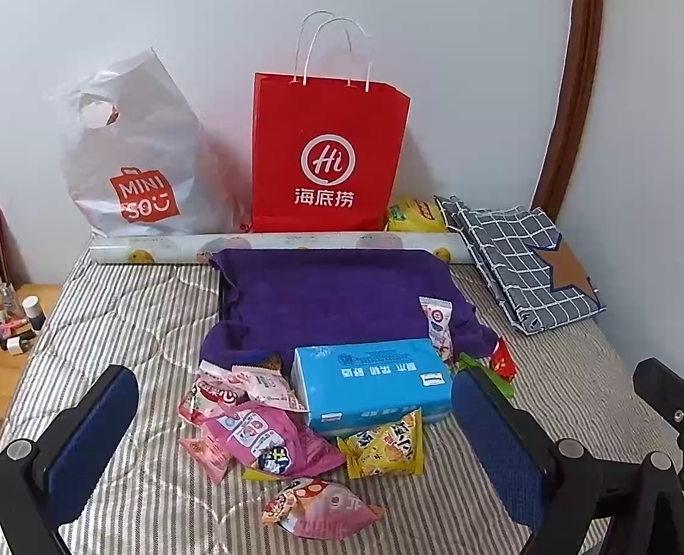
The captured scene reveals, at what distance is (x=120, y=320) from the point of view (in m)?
0.425

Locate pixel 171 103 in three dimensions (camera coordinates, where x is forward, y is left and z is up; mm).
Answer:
(420, 220, 230)

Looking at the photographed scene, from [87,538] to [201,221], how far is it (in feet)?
1.500

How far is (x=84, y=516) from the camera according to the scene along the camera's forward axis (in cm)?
22.1

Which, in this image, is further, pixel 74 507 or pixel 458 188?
pixel 458 188

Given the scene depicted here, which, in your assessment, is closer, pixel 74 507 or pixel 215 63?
pixel 74 507

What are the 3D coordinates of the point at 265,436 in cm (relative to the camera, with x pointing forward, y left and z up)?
(27.8, 5.8, -12.8)

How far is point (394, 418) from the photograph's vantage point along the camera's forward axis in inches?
13.67

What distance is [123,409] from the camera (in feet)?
0.288

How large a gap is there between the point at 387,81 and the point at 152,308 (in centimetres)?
55.3

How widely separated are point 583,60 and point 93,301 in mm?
1052

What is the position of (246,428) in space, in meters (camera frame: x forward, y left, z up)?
(0.285, 0.076, -0.125)

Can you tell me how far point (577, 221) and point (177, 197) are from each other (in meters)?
0.832

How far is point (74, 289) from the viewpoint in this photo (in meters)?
0.444

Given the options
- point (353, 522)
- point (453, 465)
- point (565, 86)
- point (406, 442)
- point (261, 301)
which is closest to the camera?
point (353, 522)

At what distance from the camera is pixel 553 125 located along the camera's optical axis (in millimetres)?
742

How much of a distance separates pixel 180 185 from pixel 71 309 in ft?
0.778

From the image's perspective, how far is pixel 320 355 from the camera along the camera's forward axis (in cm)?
36.5

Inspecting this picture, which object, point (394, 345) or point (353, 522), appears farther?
point (394, 345)

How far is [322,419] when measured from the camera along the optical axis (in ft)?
1.037

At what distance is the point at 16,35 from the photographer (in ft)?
1.221

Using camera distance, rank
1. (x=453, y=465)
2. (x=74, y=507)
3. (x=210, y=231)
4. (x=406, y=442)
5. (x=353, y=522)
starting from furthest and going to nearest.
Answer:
(x=210, y=231)
(x=453, y=465)
(x=406, y=442)
(x=353, y=522)
(x=74, y=507)

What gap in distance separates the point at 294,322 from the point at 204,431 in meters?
0.202
